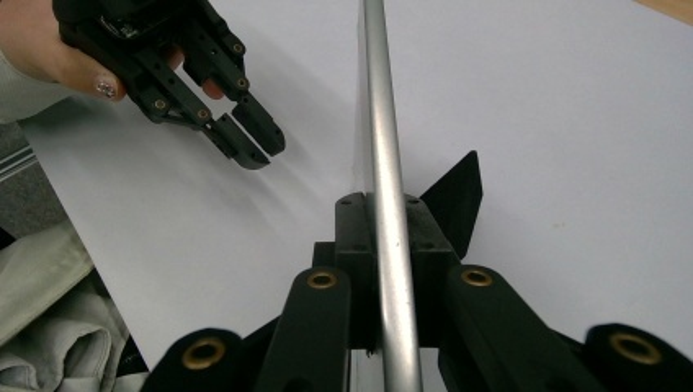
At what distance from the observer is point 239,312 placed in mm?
225

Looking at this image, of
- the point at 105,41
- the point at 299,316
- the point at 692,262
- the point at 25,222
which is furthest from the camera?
the point at 25,222

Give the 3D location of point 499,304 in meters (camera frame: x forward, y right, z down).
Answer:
(0.062, 0.027, 0.019)

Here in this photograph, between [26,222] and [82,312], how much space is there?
107.6 cm

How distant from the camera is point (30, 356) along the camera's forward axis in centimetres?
26.8

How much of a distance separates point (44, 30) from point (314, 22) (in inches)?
8.81

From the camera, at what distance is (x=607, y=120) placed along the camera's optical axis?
0.917 feet

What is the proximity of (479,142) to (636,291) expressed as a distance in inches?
5.45

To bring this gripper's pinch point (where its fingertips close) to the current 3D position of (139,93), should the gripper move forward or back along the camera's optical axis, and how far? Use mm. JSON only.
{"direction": "forward", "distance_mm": 86}

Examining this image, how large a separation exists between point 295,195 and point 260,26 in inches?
7.77

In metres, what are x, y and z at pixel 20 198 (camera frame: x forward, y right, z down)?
(1.140, -1.052, 0.009)

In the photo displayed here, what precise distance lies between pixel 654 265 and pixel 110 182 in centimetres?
38.9

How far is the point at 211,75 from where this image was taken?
22.2 centimetres

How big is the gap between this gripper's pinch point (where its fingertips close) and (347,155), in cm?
16.8

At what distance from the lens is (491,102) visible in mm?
293

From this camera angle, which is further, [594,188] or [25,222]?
[25,222]

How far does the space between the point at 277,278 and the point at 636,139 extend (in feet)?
0.942

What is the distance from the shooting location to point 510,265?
23.0 cm

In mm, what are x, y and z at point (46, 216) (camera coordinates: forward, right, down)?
(1105, -939, 66)

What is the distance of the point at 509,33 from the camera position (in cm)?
33.1

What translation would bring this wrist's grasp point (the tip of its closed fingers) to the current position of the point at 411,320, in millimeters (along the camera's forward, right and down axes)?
(-46, 3, 17)

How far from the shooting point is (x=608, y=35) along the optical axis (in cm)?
32.4

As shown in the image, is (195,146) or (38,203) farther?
(38,203)

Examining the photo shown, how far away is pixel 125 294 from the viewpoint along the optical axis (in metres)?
0.234

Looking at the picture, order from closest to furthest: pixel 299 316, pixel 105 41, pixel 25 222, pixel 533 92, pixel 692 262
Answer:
pixel 299 316, pixel 105 41, pixel 692 262, pixel 533 92, pixel 25 222

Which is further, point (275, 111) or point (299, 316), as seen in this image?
point (275, 111)

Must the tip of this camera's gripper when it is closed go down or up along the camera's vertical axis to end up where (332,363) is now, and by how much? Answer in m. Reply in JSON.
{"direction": "down", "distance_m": 0.018}
